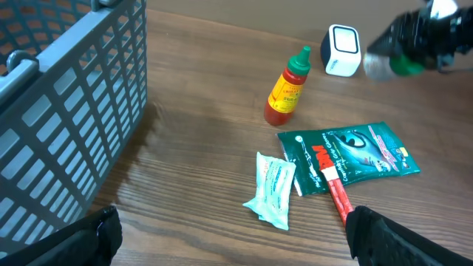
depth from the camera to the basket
Approximately 18.8 cm

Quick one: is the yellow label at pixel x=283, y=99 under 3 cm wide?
No

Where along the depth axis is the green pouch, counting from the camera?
Approximately 50.6 cm

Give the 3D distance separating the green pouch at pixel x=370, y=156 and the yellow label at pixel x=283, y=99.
Approximately 22.8 cm

